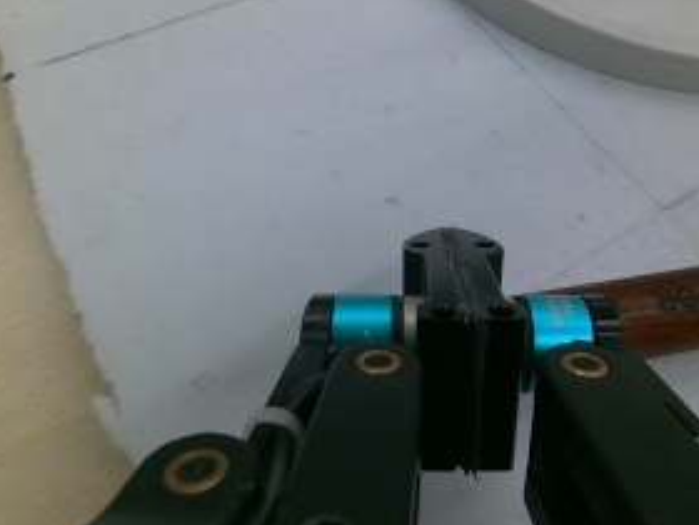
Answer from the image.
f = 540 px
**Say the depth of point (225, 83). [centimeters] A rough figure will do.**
Its depth is about 16 centimeters.

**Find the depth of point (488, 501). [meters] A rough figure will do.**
0.10 meters or so.

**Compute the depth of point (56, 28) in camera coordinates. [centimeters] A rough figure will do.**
Roughly 17 centimeters.

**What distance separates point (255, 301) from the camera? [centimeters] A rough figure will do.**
The camera is 12 centimeters from point (255, 301).

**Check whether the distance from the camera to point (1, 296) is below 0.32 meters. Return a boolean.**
true

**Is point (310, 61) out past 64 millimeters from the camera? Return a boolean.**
true

